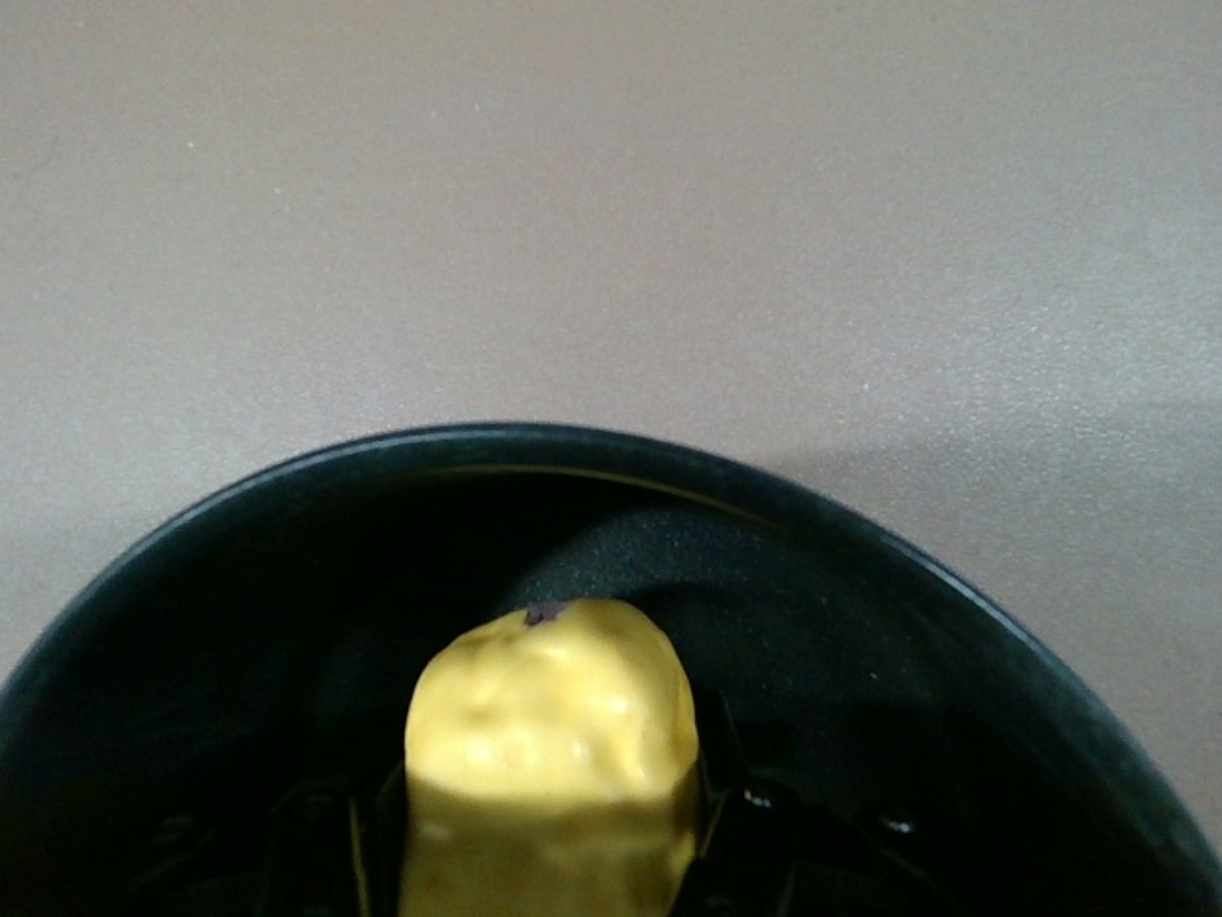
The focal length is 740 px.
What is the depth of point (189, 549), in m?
0.106
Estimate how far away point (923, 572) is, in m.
0.106
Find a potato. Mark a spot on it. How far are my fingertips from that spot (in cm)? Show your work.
Where the fingertips would meet: at (567, 730), depth ≈ 16.4 cm
Potato: at (550, 755), depth ≈ 11.1 cm
Ahead = object depth - fingertip depth = 11.1 - 16.4 = -5.3 cm
Right of the fingertips ≈ 0.1 cm
Down from the fingertips ≈ -1.6 cm
Total distance = √(ahead² + right² + down²) = √((-5.3)² + 0.1² + (-1.6)²) = 5.5 cm
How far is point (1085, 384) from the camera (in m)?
0.153
